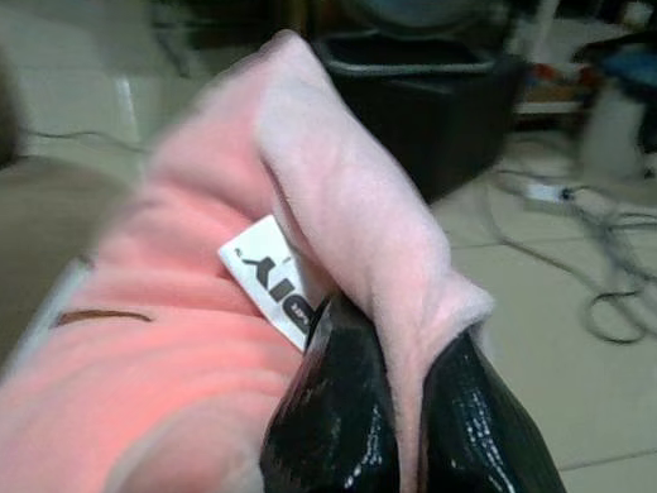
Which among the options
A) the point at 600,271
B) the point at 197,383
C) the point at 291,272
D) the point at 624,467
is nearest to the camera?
the point at 197,383

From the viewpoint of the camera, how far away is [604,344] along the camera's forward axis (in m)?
1.037

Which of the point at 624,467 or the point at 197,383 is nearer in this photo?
the point at 197,383

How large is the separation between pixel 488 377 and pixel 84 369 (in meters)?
0.076

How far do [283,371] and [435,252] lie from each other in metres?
0.039

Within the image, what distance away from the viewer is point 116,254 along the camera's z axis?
0.138 metres

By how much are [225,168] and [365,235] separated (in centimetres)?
5.6

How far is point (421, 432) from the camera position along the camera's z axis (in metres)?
0.062

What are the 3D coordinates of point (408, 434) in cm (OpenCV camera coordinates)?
(1.0, 2.3, 6.3)

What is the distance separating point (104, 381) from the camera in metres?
0.093

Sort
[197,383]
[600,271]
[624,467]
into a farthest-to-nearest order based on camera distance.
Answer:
1. [600,271]
2. [624,467]
3. [197,383]

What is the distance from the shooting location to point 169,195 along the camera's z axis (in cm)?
14.0

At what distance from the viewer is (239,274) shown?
0.114 metres

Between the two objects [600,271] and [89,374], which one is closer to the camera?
[89,374]

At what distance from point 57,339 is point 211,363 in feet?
0.143

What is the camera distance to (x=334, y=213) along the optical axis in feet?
0.325

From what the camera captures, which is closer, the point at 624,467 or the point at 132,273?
the point at 132,273

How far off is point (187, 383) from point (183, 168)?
6.7 centimetres

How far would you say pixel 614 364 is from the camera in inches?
39.40

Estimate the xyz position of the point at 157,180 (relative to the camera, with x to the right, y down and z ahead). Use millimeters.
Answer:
(-48, -18, 146)

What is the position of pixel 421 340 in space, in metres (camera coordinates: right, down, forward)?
(0.012, 0.012, 0.067)

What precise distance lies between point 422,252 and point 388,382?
2.2cm

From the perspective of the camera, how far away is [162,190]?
0.142m
